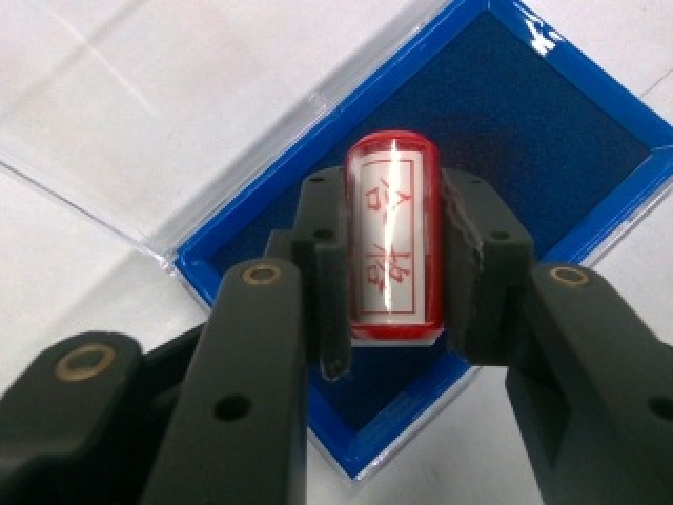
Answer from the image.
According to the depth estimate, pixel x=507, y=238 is 0.08m from the camera.
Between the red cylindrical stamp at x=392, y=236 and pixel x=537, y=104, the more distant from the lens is pixel x=537, y=104.
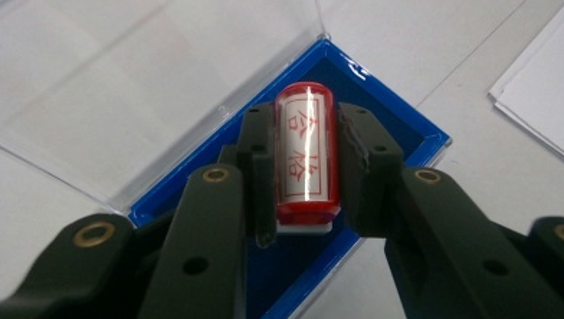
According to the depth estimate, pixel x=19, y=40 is 0.19m from the camera.
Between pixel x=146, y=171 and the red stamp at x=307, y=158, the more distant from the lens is pixel x=146, y=171.
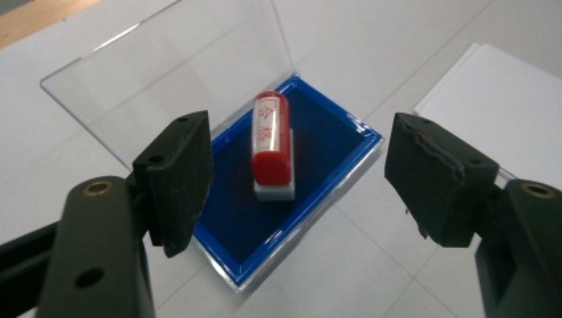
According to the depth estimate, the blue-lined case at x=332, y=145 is 0.20m from the camera.
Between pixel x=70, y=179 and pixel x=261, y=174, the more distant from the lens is pixel x=70, y=179.
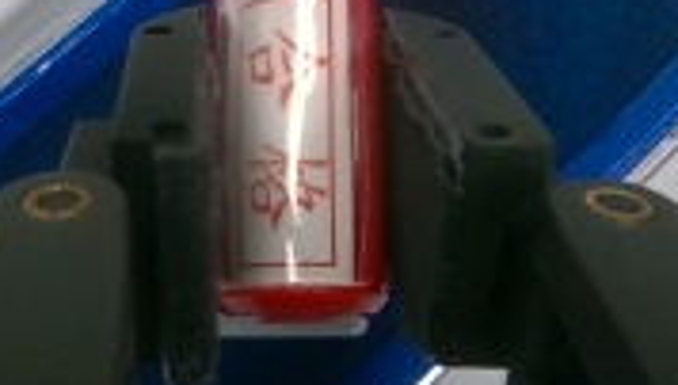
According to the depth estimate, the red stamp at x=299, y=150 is 0.10m from the camera.
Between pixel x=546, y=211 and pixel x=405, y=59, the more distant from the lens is pixel x=405, y=59.
